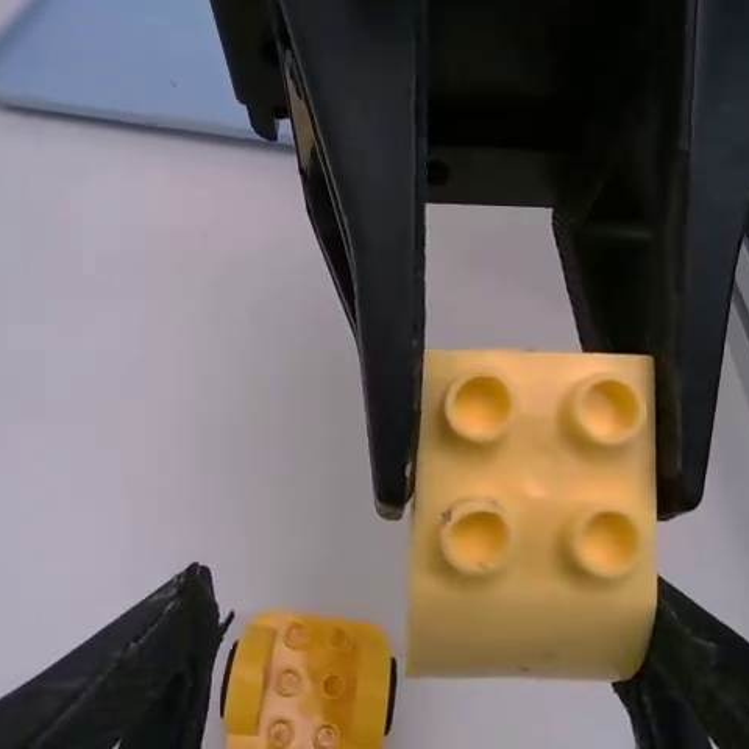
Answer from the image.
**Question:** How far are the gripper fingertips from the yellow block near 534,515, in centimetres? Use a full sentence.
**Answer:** The straight-line distance between the gripper tips and the yellow block near 534,515 is 2.9 cm.

